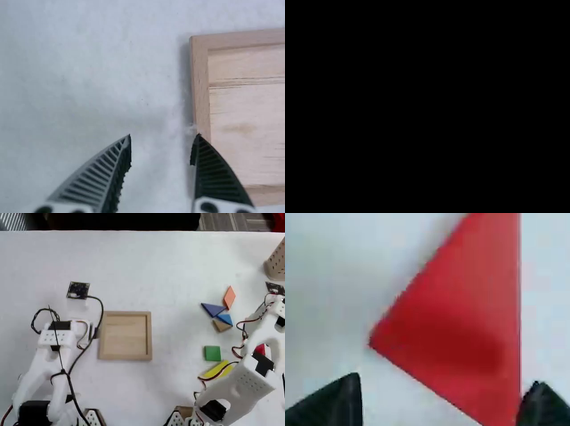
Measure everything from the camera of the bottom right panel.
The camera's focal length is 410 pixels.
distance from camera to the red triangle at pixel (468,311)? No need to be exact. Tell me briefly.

It's roughly 14 cm from the lens.

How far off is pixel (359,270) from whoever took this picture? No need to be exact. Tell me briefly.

13 cm from the camera.

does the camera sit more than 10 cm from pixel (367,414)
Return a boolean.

True

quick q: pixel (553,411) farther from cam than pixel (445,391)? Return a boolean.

False

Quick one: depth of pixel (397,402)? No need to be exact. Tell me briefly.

The camera is 15 cm from pixel (397,402).

